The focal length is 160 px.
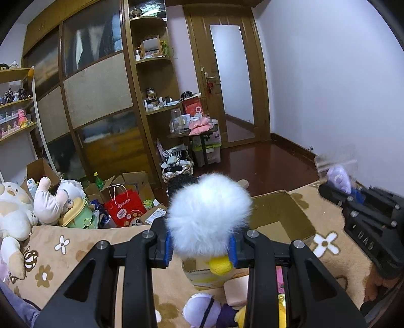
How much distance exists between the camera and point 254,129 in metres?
2.00

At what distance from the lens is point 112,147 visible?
126.4cm

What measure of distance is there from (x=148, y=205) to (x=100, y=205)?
34.6 cm

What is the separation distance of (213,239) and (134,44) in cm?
145.6

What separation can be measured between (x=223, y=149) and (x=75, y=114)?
5.811 feet

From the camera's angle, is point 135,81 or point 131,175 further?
point 131,175

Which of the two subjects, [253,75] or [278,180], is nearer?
[278,180]

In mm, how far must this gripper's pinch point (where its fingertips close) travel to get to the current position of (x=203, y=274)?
158

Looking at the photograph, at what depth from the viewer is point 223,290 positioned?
237 mm

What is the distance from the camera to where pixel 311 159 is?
1.38 m

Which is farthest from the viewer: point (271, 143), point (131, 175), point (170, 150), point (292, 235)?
point (271, 143)

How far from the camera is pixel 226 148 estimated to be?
208.5cm

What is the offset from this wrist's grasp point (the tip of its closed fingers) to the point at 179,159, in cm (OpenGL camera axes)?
(-17.9, 7.7, -118.7)

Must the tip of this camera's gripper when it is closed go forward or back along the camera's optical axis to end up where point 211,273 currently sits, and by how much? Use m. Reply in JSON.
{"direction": "forward", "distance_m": 0.074}

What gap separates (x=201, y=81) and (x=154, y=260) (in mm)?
1855

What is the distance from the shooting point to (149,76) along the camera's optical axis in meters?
1.22

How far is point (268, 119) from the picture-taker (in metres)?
1.96

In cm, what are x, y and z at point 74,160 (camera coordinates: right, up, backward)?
(-134.4, 4.5, -126.4)

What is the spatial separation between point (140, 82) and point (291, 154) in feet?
5.82

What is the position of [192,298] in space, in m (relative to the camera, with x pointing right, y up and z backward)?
(-0.014, -0.253, -0.213)

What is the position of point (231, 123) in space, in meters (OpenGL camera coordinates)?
(0.409, 0.549, -1.959)

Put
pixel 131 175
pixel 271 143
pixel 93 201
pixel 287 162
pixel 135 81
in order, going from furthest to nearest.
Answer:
pixel 271 143 > pixel 287 162 > pixel 131 175 > pixel 135 81 > pixel 93 201

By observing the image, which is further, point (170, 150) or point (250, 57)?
point (250, 57)

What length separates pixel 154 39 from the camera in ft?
3.38

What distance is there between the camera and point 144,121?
1.14 m

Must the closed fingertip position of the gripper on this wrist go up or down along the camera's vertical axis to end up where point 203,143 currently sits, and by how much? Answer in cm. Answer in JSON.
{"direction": "up", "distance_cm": 21.4}

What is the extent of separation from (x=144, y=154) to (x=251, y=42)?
1895 mm
